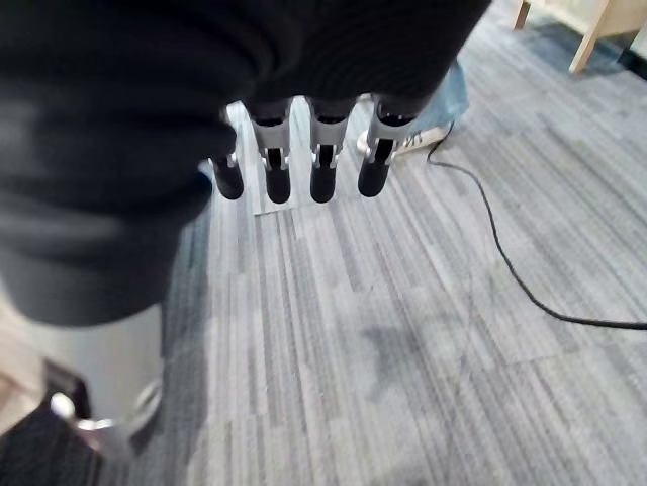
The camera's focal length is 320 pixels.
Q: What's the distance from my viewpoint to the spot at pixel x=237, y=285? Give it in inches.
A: About 28.5 inches from the camera.
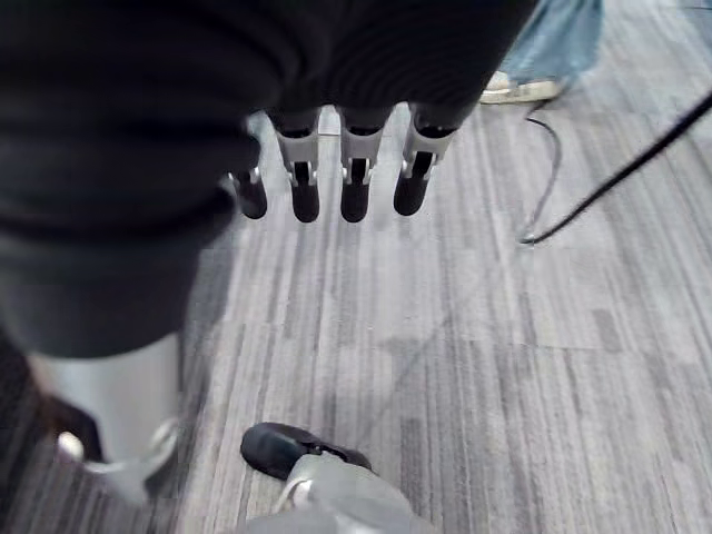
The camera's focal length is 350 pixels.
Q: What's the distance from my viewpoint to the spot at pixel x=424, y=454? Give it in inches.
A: About 19.5 inches from the camera.
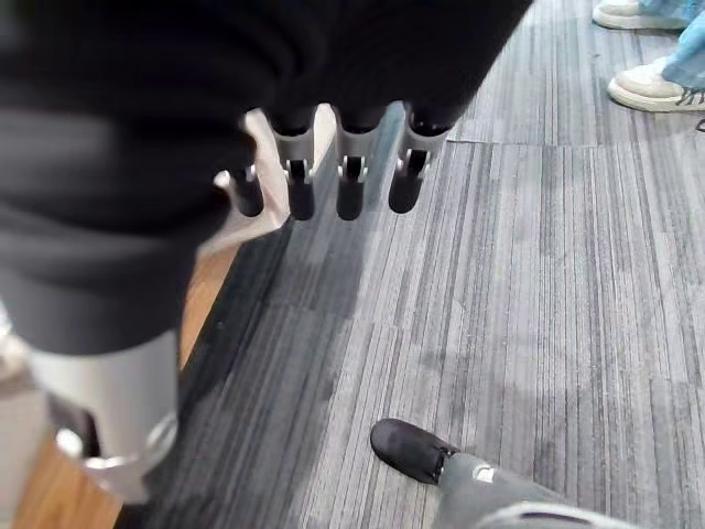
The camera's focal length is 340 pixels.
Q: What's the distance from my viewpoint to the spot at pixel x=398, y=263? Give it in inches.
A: About 26.9 inches from the camera.
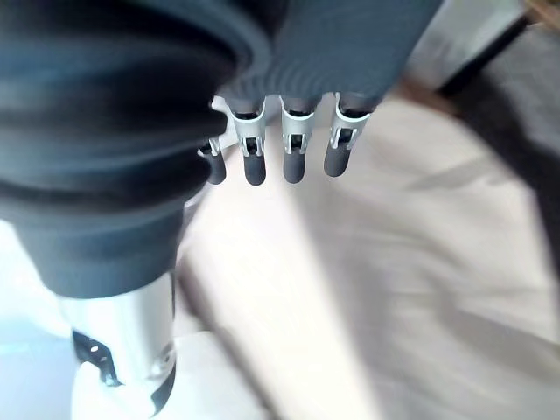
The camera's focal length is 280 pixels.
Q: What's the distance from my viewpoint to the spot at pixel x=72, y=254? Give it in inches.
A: About 2.7 inches from the camera.
